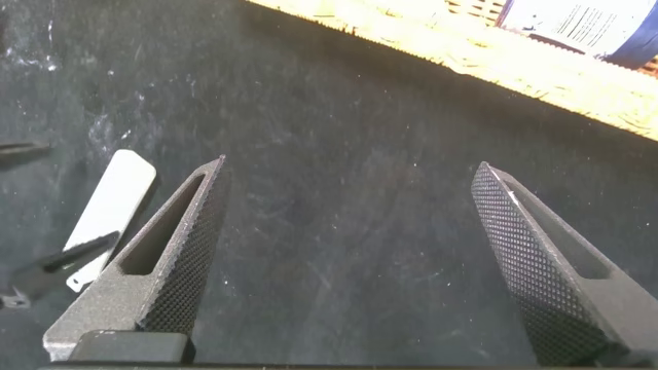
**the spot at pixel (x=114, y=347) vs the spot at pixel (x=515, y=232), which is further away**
The spot at pixel (x=515, y=232)

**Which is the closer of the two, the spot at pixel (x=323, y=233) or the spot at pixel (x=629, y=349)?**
The spot at pixel (x=629, y=349)

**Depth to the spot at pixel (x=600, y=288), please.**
76 mm

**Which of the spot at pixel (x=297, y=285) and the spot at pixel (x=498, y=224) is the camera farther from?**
The spot at pixel (x=297, y=285)

